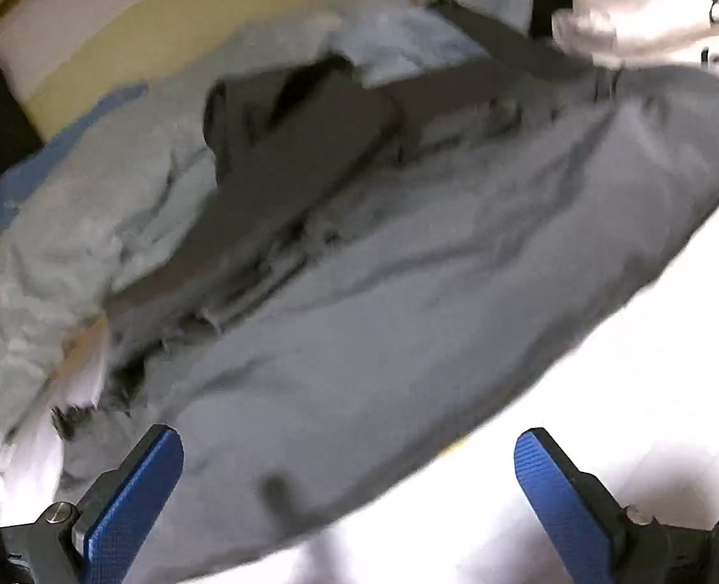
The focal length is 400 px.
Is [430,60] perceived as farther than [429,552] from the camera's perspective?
Yes

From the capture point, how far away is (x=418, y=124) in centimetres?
43.4

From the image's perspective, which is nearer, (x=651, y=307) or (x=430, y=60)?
(x=651, y=307)

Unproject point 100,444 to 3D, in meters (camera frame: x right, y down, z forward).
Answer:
(-0.184, 0.106, 0.219)

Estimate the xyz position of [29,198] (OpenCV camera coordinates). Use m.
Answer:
(-0.648, -0.198, 0.557)

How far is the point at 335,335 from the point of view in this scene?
0.221 m

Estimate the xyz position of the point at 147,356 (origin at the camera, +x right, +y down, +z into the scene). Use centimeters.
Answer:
(-18.5, 5.4, 30.3)

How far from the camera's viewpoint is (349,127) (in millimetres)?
444

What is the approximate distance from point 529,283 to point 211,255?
332 mm

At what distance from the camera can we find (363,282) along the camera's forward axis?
250mm

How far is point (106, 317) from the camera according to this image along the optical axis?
1.638ft

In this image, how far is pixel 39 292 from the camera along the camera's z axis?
48.7 cm

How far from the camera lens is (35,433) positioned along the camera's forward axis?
331 millimetres

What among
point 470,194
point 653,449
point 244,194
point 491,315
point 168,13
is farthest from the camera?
point 168,13

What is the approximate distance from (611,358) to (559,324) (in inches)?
1.08

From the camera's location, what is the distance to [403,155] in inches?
15.03

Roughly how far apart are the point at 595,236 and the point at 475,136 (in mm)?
188

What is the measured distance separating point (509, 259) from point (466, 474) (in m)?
0.122

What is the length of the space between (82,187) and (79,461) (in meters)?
0.535

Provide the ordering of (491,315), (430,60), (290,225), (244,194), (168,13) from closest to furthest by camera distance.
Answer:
(491,315) < (290,225) < (244,194) < (430,60) < (168,13)

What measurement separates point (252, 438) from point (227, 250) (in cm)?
25.1

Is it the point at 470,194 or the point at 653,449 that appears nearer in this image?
the point at 653,449

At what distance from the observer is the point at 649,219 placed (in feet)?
0.556
